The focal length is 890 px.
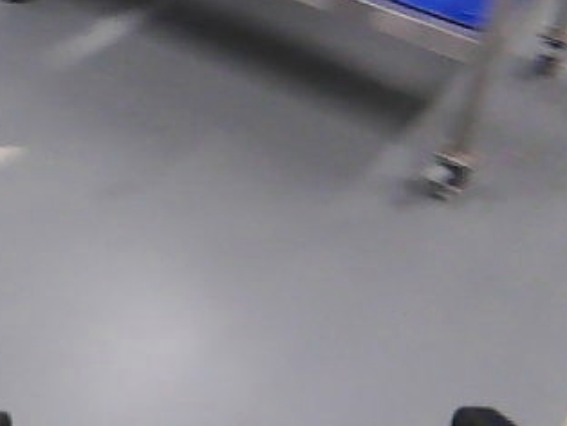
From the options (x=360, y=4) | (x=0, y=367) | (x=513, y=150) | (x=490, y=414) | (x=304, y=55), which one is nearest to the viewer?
(x=490, y=414)

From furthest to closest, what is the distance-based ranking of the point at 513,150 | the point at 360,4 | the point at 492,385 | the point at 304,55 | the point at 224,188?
the point at 513,150 → the point at 360,4 → the point at 304,55 → the point at 492,385 → the point at 224,188

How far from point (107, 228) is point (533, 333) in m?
0.967

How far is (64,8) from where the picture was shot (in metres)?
2.077

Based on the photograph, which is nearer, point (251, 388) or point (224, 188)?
point (251, 388)

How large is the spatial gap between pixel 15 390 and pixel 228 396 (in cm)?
30.6

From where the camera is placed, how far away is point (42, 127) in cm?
172.8

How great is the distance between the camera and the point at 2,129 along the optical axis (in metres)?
1.715

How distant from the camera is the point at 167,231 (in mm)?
1536

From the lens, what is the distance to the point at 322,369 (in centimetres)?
133.1

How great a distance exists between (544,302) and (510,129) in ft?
2.356

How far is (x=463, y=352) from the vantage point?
1873 mm

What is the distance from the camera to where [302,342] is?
137.2cm

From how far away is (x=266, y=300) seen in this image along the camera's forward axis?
143.5 cm

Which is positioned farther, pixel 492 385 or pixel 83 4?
pixel 83 4

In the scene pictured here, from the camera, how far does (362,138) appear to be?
97.47 inches

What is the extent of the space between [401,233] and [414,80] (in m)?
0.762

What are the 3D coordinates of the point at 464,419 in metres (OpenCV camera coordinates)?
(0.023, 0.027, 0.116)

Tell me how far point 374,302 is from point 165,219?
1.302 feet

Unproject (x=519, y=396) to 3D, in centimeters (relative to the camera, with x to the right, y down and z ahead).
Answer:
(46.8, 36.6, 179.8)

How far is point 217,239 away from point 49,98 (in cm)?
53.1

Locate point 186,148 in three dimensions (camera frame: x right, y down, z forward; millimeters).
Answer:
(-185, -123, 1709)

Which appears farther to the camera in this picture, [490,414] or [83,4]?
[83,4]
